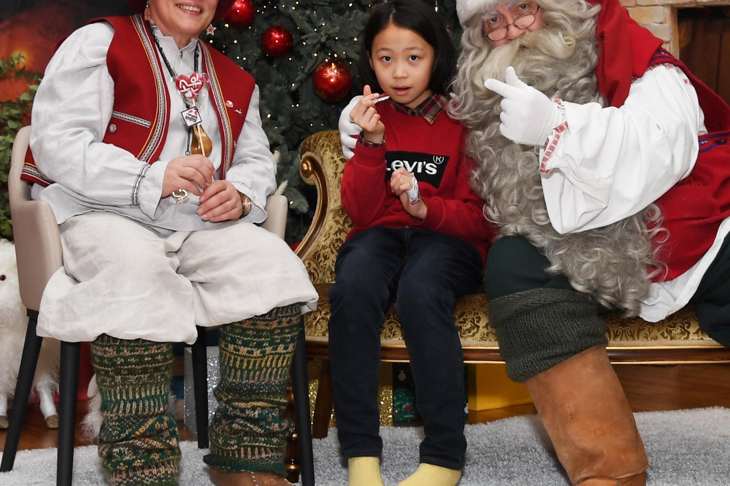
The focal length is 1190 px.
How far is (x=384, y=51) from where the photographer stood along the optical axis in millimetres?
2798

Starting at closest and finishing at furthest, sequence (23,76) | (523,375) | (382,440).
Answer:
(523,375) → (382,440) → (23,76)

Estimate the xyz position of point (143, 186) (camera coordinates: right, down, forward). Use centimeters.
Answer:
(-48, -12, 258)

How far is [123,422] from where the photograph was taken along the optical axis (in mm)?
2446

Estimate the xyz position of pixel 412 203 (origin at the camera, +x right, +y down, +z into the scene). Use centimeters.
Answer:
(11, -9, 268)

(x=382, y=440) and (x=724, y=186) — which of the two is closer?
(x=724, y=186)

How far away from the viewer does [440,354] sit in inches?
101

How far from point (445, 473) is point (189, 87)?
104cm

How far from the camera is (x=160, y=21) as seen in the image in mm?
2773

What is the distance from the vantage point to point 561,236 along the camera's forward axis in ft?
8.26

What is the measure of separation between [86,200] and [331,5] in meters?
1.48

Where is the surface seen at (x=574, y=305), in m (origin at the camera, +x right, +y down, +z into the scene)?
(0.43, 0.13, 2.46)

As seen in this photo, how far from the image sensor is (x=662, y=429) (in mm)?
3274

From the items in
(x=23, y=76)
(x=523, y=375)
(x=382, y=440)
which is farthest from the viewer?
(x=23, y=76)

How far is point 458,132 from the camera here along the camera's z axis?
112 inches

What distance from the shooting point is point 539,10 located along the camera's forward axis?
269 centimetres

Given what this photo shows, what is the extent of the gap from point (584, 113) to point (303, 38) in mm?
1551

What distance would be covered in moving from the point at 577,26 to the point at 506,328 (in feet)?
2.32

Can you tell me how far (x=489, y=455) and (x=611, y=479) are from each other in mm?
640

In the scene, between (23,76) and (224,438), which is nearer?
(224,438)

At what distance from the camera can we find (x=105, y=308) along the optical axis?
2395 millimetres

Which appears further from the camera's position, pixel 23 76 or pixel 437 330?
pixel 23 76

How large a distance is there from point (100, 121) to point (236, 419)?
72cm
